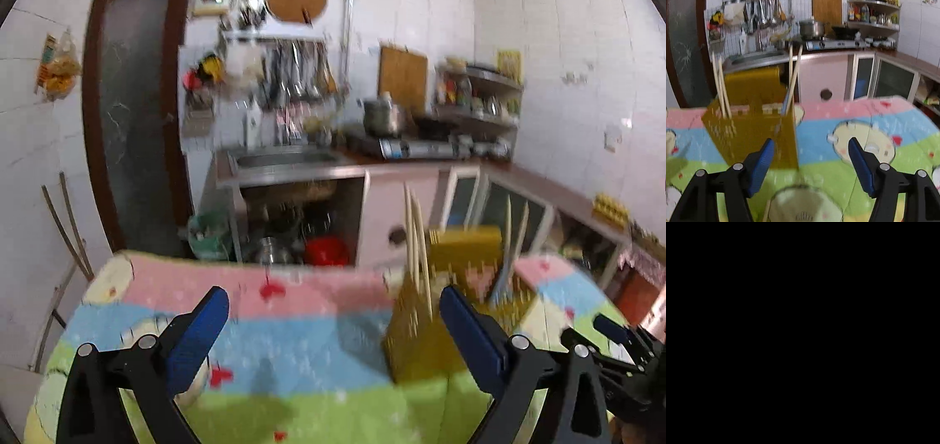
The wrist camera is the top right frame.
Q: Could you estimate how far the yellow perforated utensil holder seen at (756, 133) is from the camera, in millimetres? Roughly is fine.
A: Around 195mm.
Q: How far back from the lens is the sink counter seen at (758, 56), in millimetres? Roughly is fine.
A: Around 1089mm.
Q: Next, the distance between the yellow perforated utensil holder seen at (756, 133) and the surface at (871, 38). In millimetres, please. Roughly is fine.
A: Around 2085mm.
Q: Can you measure the surface at (873, 14) to the sink counter seen at (758, 56), in millimetres? Roughly is fine.
A: Around 1575mm.
Q: Give me the depth of the surface at (828, 3). In millimetres, please. Roughly is fine.
A: Around 1296mm.
Q: Are the camera and the surface at (874, 130) less than 100mm apart?
A: No.
Q: What distance is there between the surface at (828, 3) and the surface at (693, 100), in millimetres? Roughly is fine.
A: Around 2049mm.
Q: The surface at (912, 9) further away than the surface at (871, 38)?
A: No.
